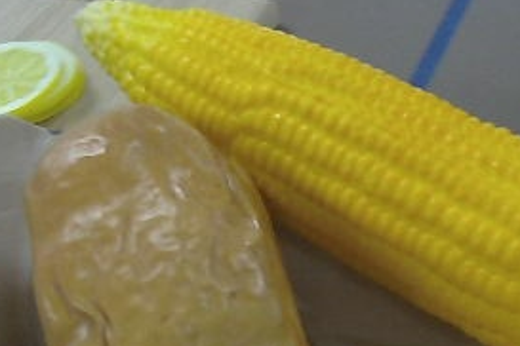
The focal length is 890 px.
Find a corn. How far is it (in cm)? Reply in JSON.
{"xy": [498, 234], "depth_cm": 19.7}
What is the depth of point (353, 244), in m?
0.220
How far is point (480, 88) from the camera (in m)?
0.432
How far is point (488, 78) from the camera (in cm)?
43.7
